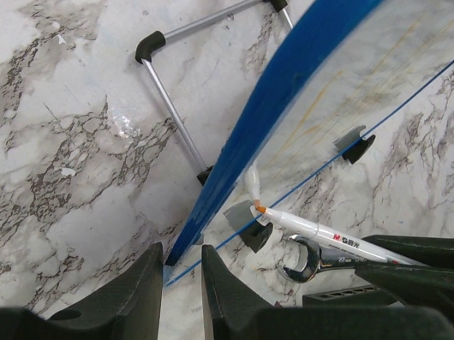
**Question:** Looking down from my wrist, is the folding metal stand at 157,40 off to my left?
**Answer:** yep

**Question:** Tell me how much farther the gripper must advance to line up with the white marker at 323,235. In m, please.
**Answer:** It's 0.02 m.

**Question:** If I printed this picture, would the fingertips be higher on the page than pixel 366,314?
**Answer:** Yep.

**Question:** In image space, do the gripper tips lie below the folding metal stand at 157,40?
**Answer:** Yep.

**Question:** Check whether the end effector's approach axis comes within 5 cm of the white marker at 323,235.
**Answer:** nope

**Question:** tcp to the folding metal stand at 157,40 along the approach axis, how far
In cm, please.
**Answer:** I'd say 16 cm.

